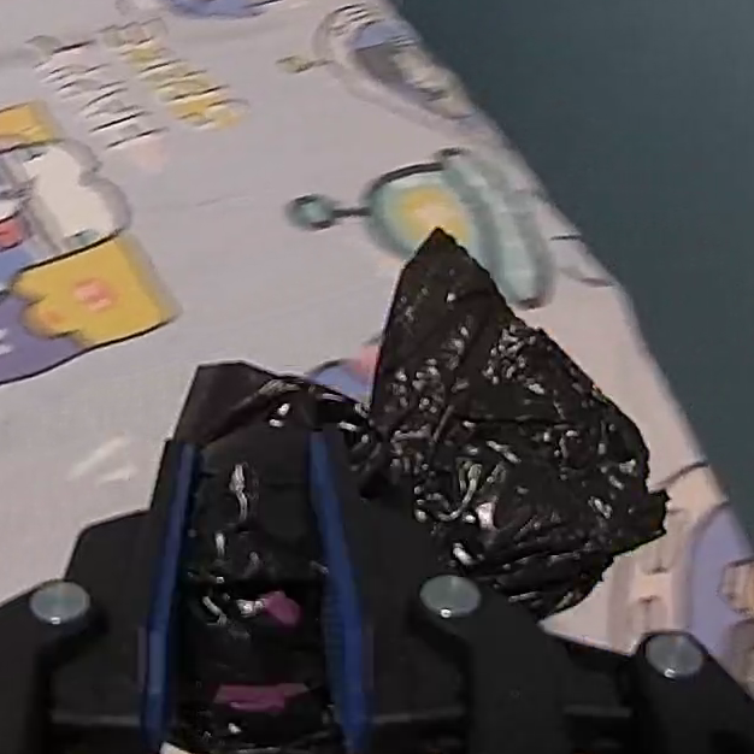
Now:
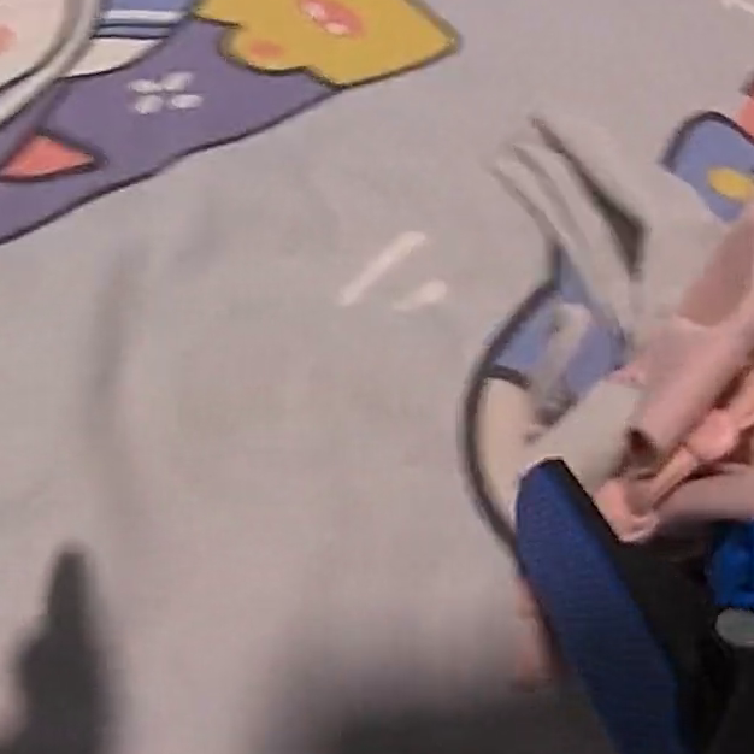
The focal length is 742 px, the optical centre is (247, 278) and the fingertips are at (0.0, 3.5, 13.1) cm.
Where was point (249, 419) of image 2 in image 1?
[18, 537]
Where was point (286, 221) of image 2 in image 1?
[48, 428]
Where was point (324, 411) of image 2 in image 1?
[58, 533]
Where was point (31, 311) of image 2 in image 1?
out of view
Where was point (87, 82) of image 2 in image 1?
out of view
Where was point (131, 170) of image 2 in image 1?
out of view
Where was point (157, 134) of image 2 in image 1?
out of view
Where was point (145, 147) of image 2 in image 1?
out of view
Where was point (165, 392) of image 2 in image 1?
out of view
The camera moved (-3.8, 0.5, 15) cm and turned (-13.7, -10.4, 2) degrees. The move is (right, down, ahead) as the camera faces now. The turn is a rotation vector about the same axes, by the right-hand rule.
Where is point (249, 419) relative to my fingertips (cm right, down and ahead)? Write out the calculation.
Same point in image 1: (18, 537)
Lens distortion: too large to triangulate
Depth ≈ 15.8 cm
Right of the camera = (x - centre x) * depth / focal length = (249 - 247) * 15.8 / 742 = 0.0 cm
Down from the camera = (y - centre y) * depth / focal length = (419 - 278) * 15.8 / 742 = 3.0 cm
From the fingertips = (right, down, depth) - fingertips = (0.0, 3.0, 15.8) - (0.0, 3.5, 13.1) = (0.0, -0.5, 2.7) cm
Between the fingers? no
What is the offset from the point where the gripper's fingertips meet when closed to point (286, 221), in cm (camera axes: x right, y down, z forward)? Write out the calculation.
Same point in image 1: (48, 428)
Lens distortion: too large to triangulate
Depth ≈ 18.9 cm
Right of the camera = (x - centre x) * depth / focal length = (286 - 247) * 18.9 / 742 = 1.0 cm
Down from the camera = (y - centre y) * depth / focal length = (221 - 278) * 18.9 / 742 = -1.5 cm
From the fingertips = (right, down, depth) - fingertips = (1.0, -1.5, 18.9) - (0.0, 3.5, 13.1) = (1.0, -5.0, 5.8) cm
Between the fingers? no
